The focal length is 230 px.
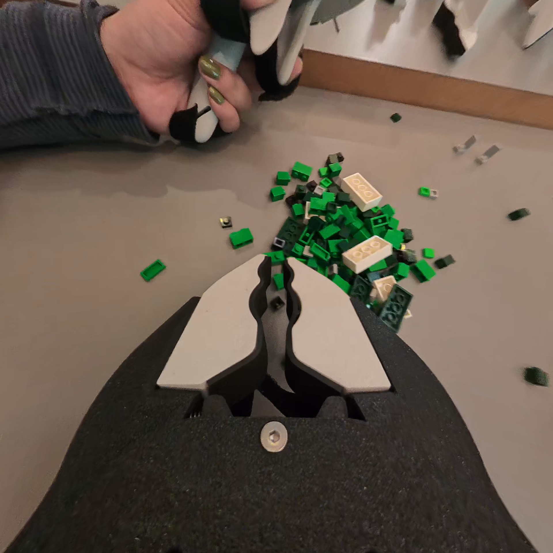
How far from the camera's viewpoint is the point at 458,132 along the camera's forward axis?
0.25 meters

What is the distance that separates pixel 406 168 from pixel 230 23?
0.18 metres

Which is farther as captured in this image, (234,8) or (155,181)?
(155,181)

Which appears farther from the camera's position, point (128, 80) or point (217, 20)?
point (128, 80)

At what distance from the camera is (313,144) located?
222mm

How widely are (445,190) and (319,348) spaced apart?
23.4 cm

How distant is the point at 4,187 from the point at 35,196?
24mm

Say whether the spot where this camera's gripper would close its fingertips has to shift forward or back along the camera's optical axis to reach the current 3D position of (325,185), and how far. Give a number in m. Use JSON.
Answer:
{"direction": "forward", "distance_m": 0.061}

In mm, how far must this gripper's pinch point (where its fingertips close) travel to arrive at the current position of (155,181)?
130

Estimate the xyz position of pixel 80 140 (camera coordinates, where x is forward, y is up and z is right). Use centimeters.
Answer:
(17.8, 10.5, -15.1)

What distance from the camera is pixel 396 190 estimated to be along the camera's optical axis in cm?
21.5

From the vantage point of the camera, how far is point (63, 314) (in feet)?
0.51

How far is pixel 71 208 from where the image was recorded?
0.578 feet

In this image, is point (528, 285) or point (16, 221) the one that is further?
point (528, 285)

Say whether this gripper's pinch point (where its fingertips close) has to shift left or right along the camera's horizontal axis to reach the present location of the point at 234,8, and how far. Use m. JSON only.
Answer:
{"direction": "left", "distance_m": 0.022}

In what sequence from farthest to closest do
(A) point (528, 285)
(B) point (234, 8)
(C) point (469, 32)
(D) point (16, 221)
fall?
1. (C) point (469, 32)
2. (A) point (528, 285)
3. (D) point (16, 221)
4. (B) point (234, 8)

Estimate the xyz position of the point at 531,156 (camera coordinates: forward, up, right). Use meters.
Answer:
(0.249, 0.129, 0.273)

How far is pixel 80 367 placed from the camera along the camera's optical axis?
0.15 metres

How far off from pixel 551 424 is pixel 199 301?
0.26 m

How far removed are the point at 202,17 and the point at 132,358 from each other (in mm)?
185

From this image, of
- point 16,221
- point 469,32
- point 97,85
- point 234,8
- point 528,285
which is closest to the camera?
point 234,8

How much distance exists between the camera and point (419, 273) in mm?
188

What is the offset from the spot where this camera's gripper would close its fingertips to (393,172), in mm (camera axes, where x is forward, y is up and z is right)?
(78, 89, 111)

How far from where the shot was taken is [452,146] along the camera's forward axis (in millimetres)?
241

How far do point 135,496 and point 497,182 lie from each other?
1.112 feet

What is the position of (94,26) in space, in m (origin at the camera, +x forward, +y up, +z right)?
(0.134, 0.145, -0.105)

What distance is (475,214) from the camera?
0.712 ft
